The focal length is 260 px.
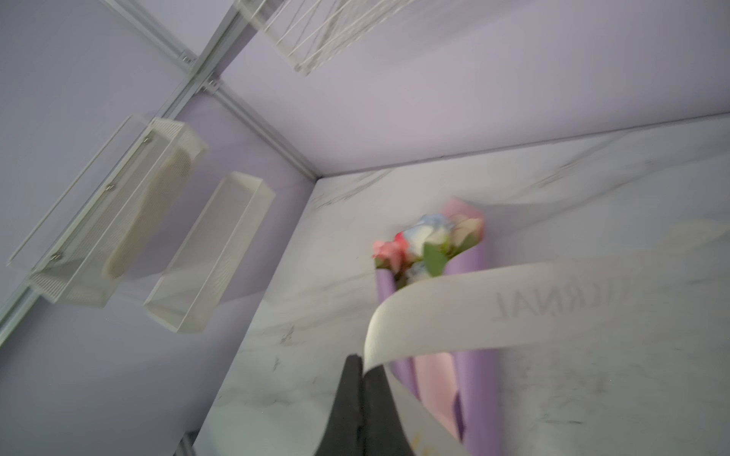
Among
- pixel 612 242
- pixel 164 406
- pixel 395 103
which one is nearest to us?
pixel 612 242

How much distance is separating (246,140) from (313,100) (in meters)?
0.258

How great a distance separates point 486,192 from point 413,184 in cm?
15.4

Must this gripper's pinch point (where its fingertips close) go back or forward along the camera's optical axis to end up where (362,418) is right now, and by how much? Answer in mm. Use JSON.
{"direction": "back", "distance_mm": 28}

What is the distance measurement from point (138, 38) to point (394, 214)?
0.641 m

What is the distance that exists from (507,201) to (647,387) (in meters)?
0.234

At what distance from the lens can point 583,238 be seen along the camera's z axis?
0.309 metres

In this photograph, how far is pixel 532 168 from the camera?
1.283ft

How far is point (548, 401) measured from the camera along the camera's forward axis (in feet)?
0.862

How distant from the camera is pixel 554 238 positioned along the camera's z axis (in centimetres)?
33.0

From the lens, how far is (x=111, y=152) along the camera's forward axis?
0.508 meters

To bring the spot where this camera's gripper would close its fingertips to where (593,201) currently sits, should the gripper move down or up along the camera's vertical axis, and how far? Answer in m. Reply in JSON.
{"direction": "up", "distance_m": 0.073}

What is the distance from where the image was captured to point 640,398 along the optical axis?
228 millimetres

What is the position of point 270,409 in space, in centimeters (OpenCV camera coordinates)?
(-17.1, 33.8, 49.0)

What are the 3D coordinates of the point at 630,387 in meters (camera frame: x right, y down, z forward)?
(0.248, 0.143, 0.235)

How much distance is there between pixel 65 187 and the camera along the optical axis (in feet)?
1.552

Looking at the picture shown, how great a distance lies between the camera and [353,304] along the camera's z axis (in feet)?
1.600

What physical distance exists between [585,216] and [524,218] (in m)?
0.065

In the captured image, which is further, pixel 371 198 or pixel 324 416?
pixel 371 198

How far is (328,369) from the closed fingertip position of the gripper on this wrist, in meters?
0.410

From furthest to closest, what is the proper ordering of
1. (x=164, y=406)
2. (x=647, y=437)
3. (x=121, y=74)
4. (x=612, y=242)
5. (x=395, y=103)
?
(x=164, y=406), (x=121, y=74), (x=395, y=103), (x=612, y=242), (x=647, y=437)

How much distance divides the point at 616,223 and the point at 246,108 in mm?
764

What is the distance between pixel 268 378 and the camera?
0.534 m

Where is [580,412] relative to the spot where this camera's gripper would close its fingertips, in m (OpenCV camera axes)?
(0.213, 0.123, 0.152)

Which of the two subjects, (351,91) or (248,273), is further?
(248,273)

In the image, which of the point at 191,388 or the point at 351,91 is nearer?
the point at 351,91

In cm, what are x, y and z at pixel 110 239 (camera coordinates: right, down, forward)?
(-40.5, 2.8, 41.5)
